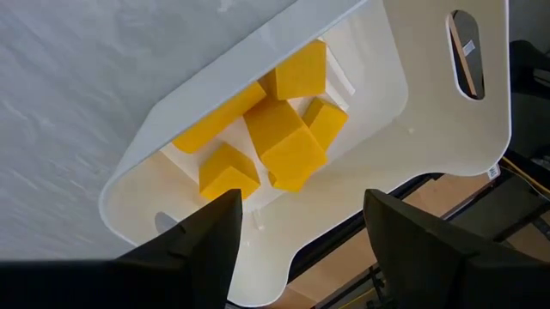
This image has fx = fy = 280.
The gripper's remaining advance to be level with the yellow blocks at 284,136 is 51 millimeters.
